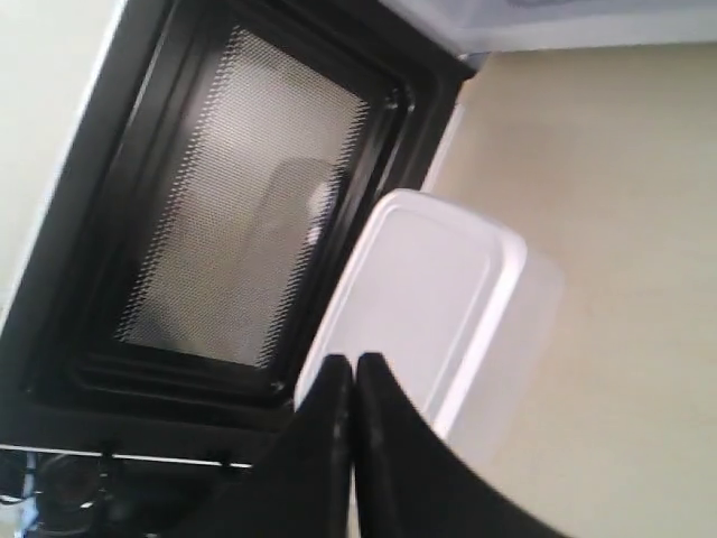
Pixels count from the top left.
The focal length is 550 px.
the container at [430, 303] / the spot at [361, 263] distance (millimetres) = 79
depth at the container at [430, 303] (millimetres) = 325
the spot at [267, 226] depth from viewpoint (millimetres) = 395
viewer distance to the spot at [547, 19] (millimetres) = 336
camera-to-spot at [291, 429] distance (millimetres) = 85
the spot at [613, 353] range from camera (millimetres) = 294
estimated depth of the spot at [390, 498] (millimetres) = 67
